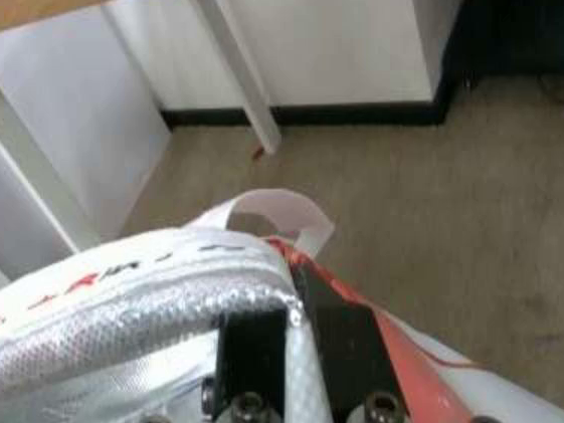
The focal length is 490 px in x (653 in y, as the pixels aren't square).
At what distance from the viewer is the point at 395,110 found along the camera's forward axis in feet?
3.860

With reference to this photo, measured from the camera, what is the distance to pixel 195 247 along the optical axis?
0.424 feet

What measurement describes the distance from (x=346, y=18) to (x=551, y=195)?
19.08 inches

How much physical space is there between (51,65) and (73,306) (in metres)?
1.338

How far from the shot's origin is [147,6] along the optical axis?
135.8cm

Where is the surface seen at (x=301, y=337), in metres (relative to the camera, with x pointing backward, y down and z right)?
(-0.110, 0.022, 0.004)

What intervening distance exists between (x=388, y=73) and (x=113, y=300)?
107.5cm

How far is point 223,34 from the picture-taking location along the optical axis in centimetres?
117.2

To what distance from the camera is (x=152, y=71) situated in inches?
60.13

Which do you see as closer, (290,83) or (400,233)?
(400,233)

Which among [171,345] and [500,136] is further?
[500,136]

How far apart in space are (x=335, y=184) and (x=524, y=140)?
1.307 ft

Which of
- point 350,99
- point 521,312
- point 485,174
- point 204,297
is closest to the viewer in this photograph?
point 204,297

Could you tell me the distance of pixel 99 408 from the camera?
0.432 ft

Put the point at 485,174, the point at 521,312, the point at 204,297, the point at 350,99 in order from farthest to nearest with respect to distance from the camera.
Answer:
the point at 350,99
the point at 485,174
the point at 521,312
the point at 204,297

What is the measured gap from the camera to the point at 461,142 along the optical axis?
108.7cm

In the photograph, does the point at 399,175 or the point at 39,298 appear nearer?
the point at 39,298

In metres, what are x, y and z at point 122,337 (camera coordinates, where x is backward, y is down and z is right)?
(-0.118, 0.024, -0.040)

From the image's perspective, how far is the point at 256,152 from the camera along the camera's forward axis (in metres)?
1.388

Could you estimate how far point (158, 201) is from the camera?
1480mm

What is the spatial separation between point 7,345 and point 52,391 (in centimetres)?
1.6

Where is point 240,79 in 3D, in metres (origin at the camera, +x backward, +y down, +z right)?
(-1.233, -0.242, -0.104)

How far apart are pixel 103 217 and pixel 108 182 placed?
82 millimetres
